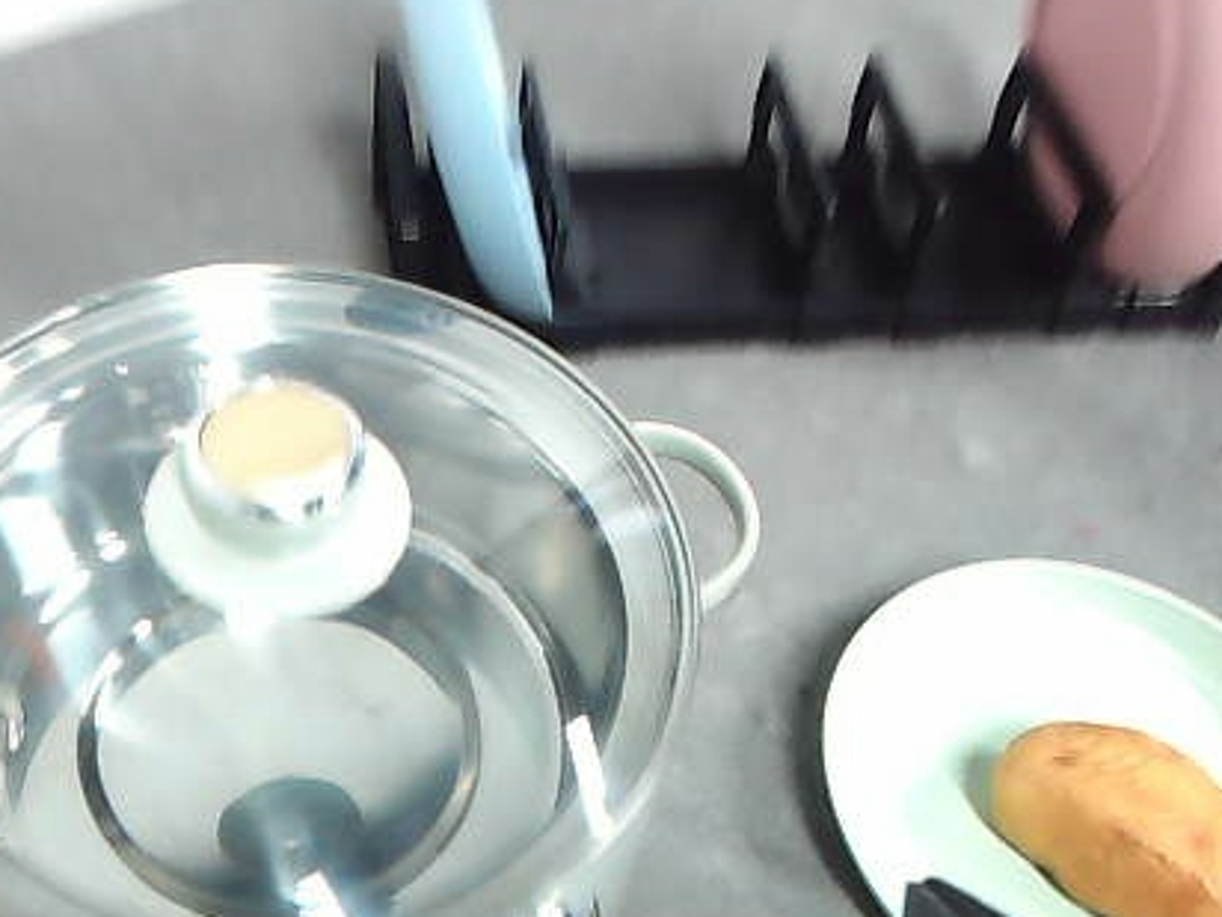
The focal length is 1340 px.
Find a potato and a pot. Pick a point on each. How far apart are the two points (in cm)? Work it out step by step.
Potato: pixel (1110, 808), depth ≈ 45.8 cm
Pot: pixel (194, 829), depth ≈ 45.0 cm
Difference across the image ≈ 30.9 cm
Depth difference = 45.8 − 45.0 = 0.8 cm
Total distance = √(difference across the image² + depth difference²) = √(30.9² + 0.8²) = 30.9 cm
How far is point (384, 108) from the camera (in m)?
0.631
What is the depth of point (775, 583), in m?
0.570
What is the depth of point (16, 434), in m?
0.416
